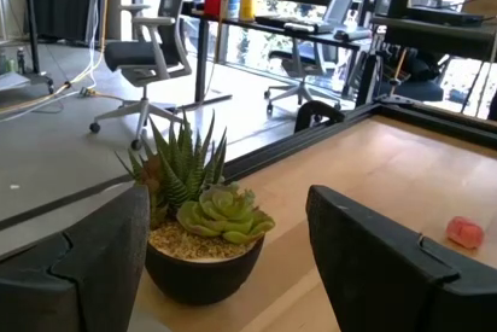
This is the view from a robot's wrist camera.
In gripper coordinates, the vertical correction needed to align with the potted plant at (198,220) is 10.8 cm down.
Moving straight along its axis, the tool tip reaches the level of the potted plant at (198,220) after 16.6 cm.
